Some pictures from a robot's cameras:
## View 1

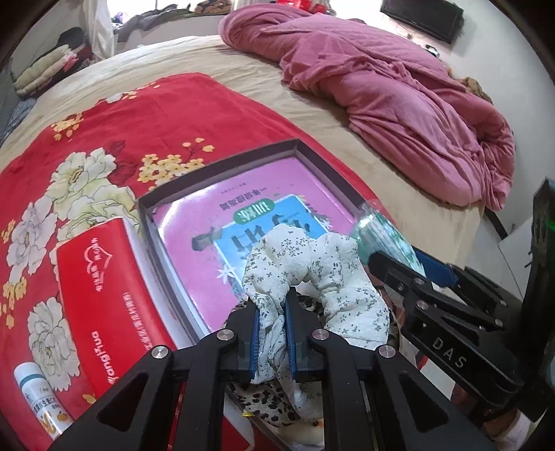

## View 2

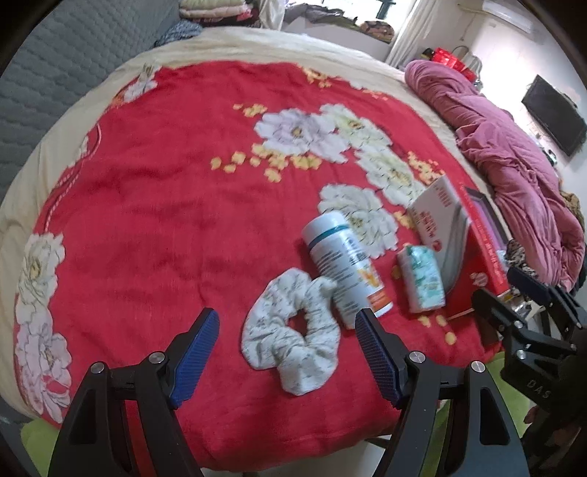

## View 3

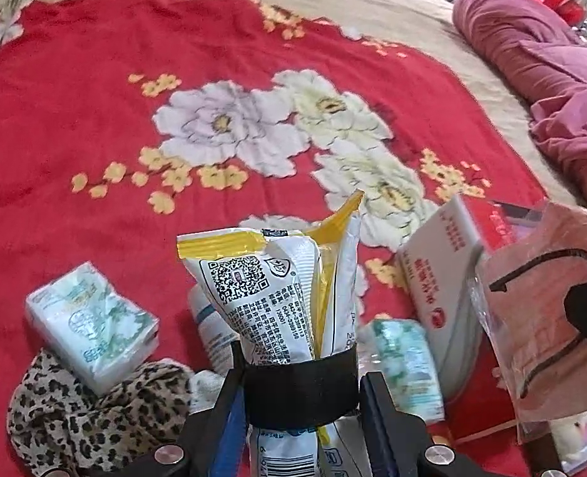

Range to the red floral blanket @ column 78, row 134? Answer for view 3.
Looks like 313 millimetres.
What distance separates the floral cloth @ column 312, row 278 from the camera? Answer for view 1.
The floral cloth @ column 312, row 278 sits about 109 millimetres away.
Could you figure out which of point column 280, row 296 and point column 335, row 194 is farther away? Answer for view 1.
Point column 335, row 194 lies farther out.
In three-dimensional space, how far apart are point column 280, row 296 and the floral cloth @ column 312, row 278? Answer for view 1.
Roughly 20 millimetres.
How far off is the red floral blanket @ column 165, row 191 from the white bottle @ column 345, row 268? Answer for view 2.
207 millimetres
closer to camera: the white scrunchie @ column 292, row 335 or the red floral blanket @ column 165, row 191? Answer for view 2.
The white scrunchie is nearer the lens.
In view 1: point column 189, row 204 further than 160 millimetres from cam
yep
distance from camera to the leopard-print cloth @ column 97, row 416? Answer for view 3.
157 millimetres.
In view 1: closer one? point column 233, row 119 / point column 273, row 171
Point column 273, row 171 is closer.
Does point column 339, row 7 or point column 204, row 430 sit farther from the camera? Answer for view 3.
Point column 339, row 7 is further.
